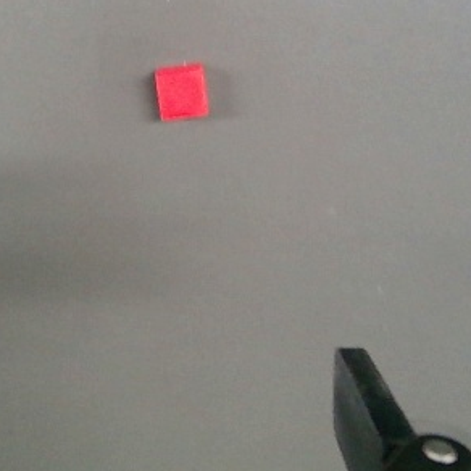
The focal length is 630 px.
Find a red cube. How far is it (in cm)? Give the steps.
Location: (181, 84)
Edge pixels: (179, 67), (184, 118)
Size in pixels = sqrt((184 - 179)^2 + (118 - 67)^2) = 51 px
True size: about 4.0 cm
Distance from the camera = focal length * true size / size in pixels = 630 * 4.0 / 51 = 49.4 cm
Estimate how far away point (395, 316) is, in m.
0.554
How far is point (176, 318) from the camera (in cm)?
55.2
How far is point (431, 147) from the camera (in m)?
0.519
